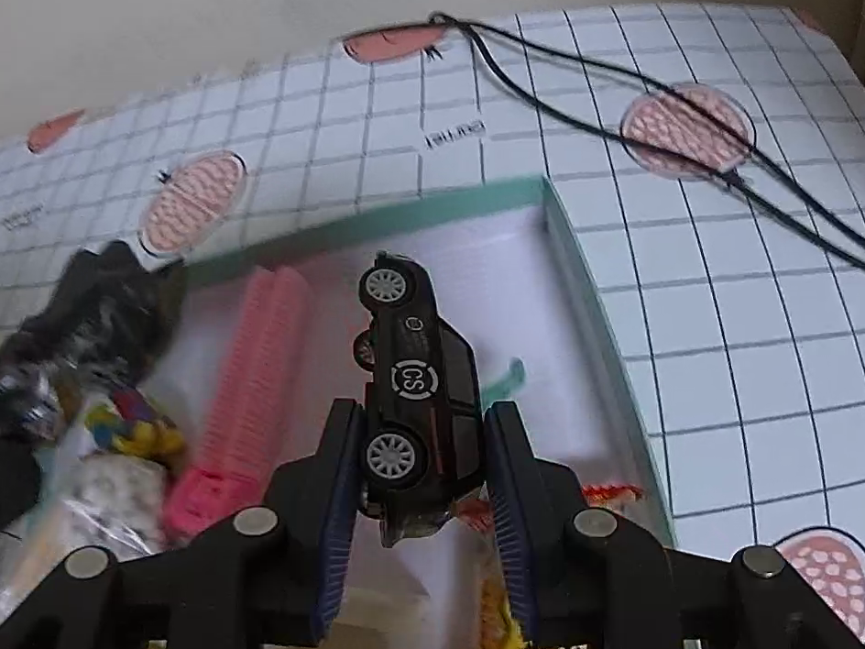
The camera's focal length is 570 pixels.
Now find how far the pink comb-like clip located at (225, 479) is from the toy car located at (424, 434). Roughly is fine.
94mm
The toy car less wide than 11mm? Yes or no?
no
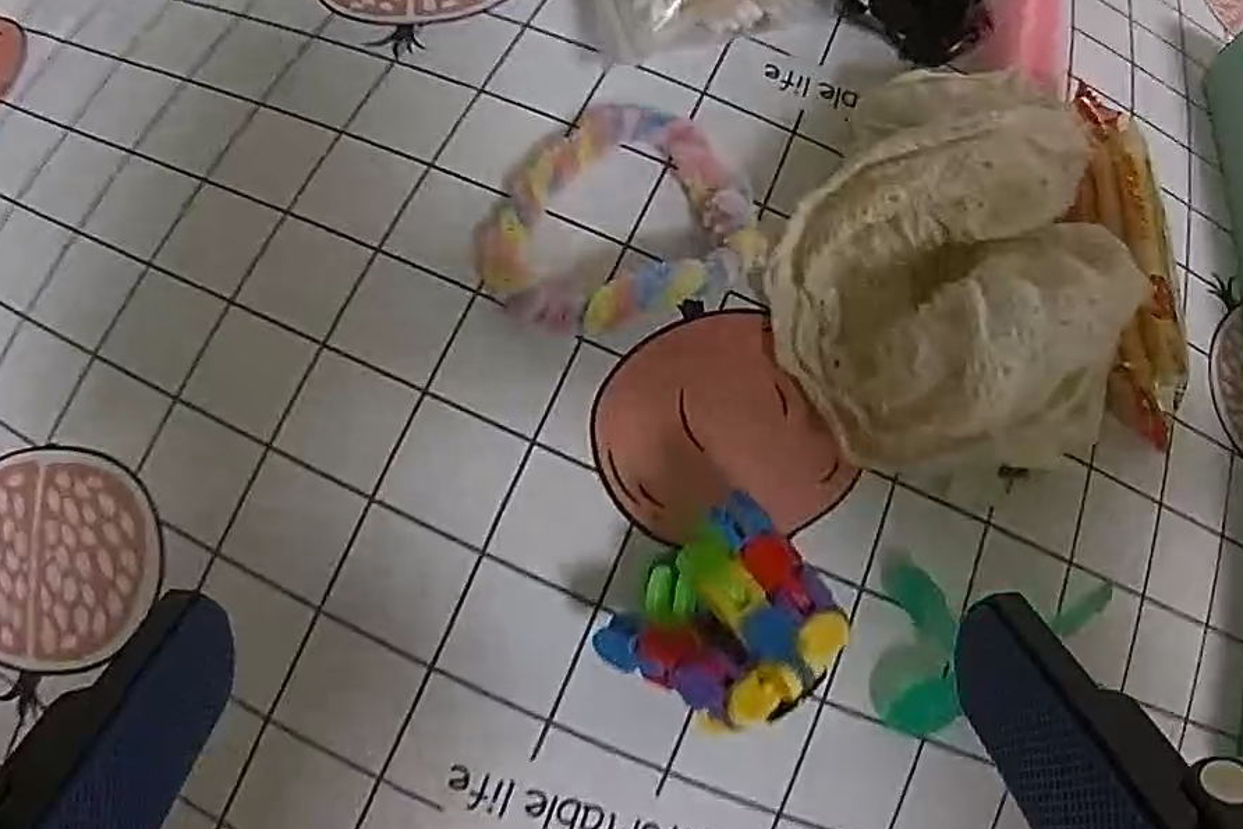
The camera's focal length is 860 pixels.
The multicoloured bead toy located at (736, 626) less wide than 25mm? Yes or no?
no
